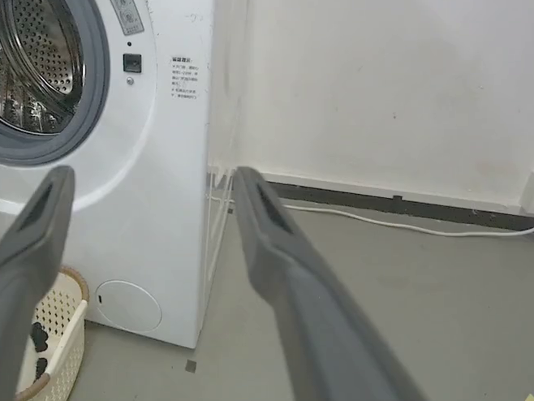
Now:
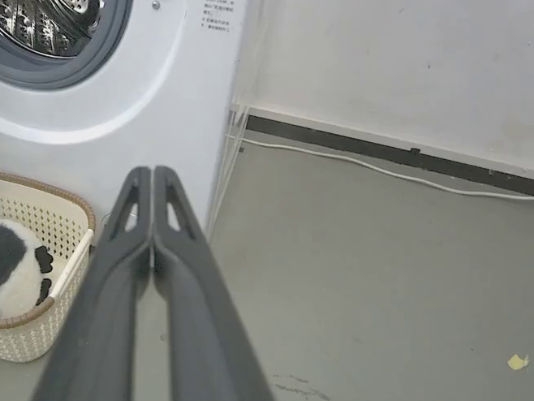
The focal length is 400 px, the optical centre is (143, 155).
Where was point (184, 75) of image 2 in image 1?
[161, 140]
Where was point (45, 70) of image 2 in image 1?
[34, 146]
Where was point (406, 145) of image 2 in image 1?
[388, 193]
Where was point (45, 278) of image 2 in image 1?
[41, 357]
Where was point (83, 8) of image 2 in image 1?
[68, 89]
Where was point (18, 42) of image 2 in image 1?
[8, 124]
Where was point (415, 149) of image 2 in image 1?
[398, 196]
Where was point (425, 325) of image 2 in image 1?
[434, 372]
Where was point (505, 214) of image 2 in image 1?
[495, 252]
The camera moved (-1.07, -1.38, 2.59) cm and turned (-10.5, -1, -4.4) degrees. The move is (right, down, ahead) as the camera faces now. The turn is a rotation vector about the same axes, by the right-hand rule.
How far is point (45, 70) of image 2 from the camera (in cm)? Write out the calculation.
Match in image 1: (34, 146)
Lens distortion: small
Without the rotation = (34, 146) rotated by (10.5, 1, 4.4) degrees = (43, 63)
Disparity in y = 63 - 70 = -7 px, too small to triangulate
Estimated depth: about 55.8 cm
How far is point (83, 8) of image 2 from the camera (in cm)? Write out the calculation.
Match in image 1: (68, 89)
Lens distortion: small
Without the rotation = (68, 89) rotated by (10.5, 1, 4.4) degrees = (80, 5)
Disparity in x = 80 - 83 = -3 px, too small to triangulate
Estimated depth: about 78.8 cm
